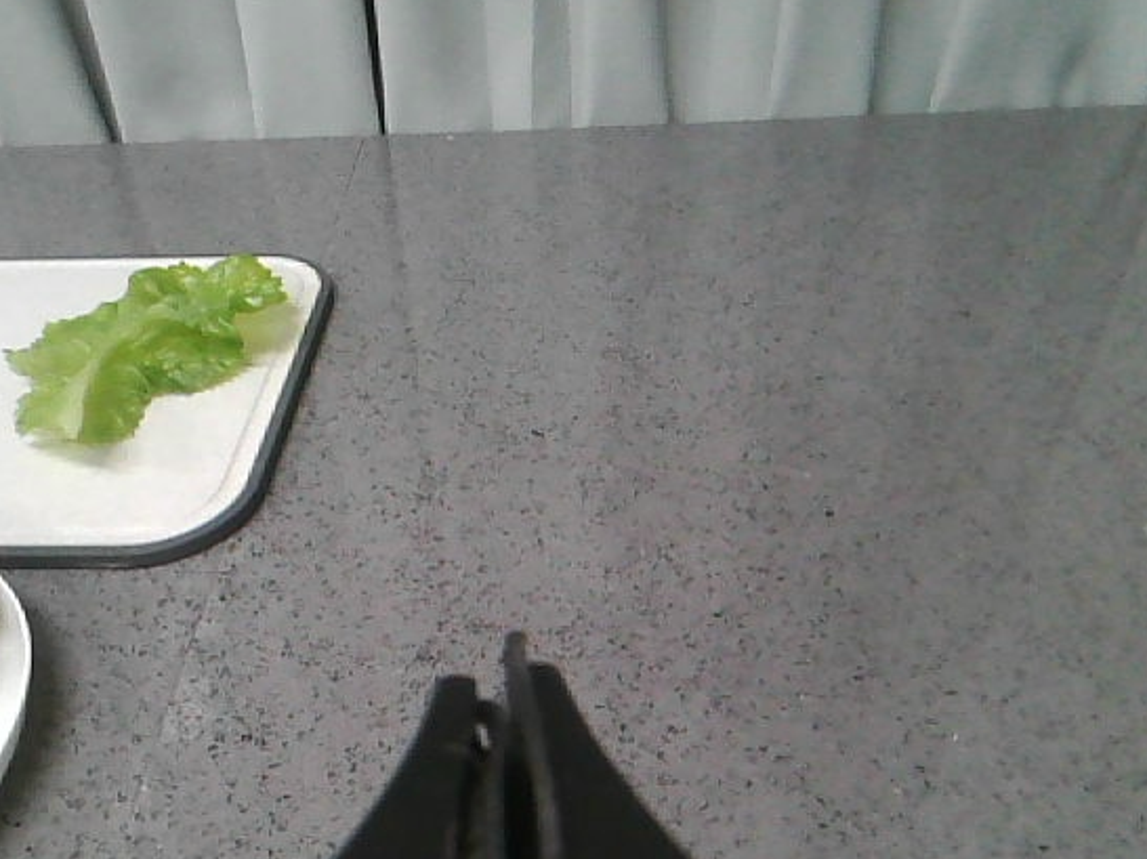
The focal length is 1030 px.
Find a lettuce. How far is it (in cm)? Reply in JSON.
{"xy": [177, 334], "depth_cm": 48.4}
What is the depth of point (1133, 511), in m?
0.390
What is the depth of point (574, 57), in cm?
69.0
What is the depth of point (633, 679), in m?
0.343
